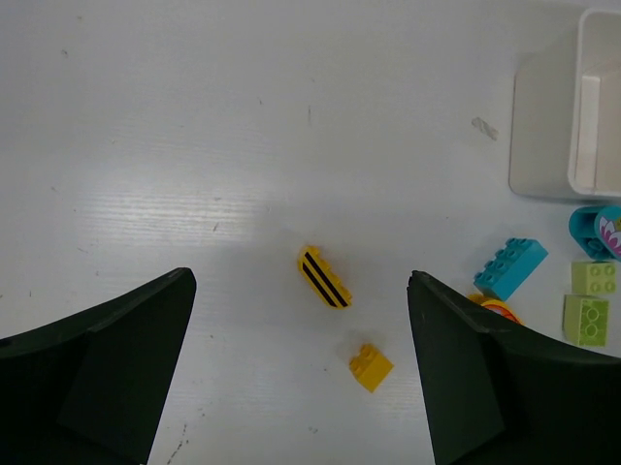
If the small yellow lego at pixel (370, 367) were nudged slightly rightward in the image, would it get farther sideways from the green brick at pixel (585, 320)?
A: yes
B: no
B: no
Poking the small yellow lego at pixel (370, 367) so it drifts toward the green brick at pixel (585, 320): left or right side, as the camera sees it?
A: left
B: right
A: left
